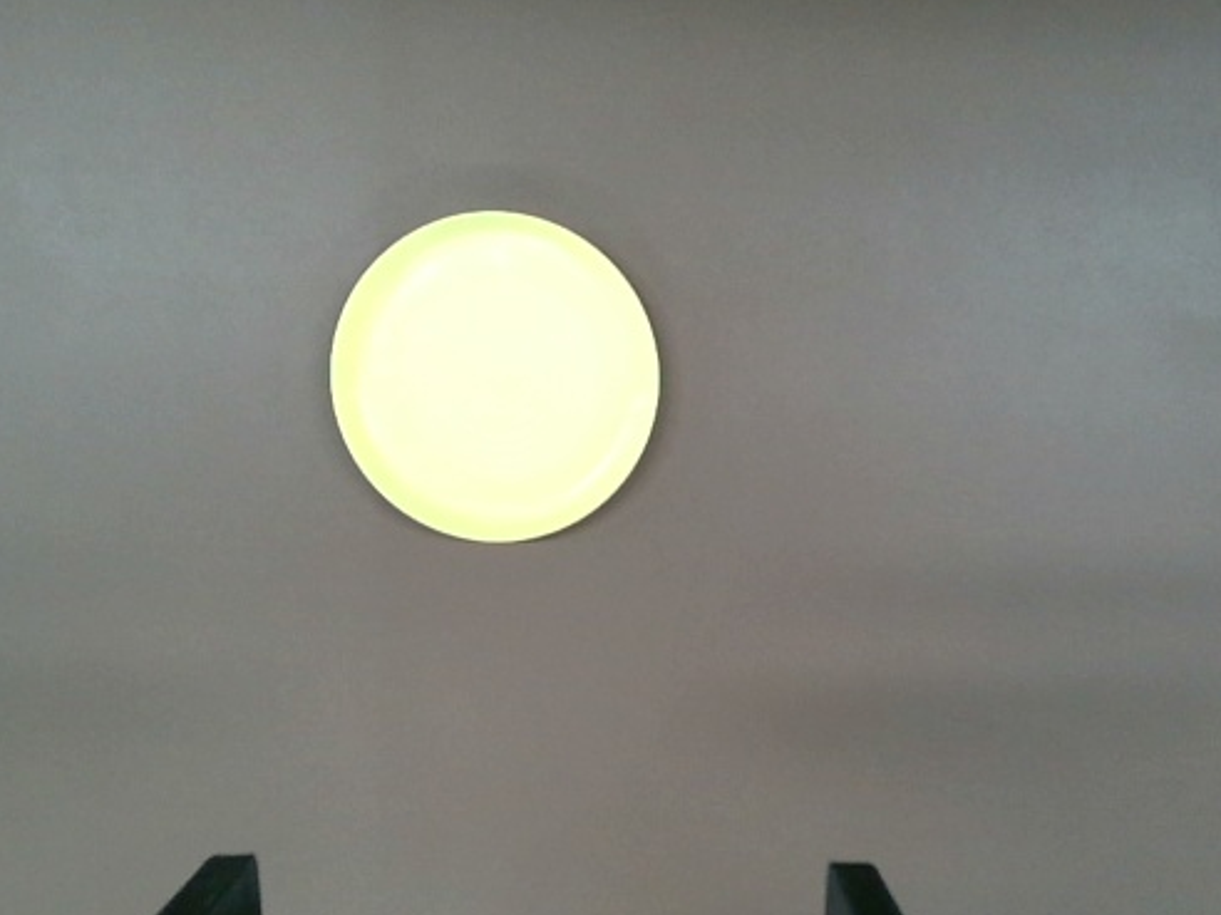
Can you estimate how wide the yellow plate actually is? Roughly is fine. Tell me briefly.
19 cm or so.
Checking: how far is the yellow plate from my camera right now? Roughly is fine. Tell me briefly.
Close to 55 cm.
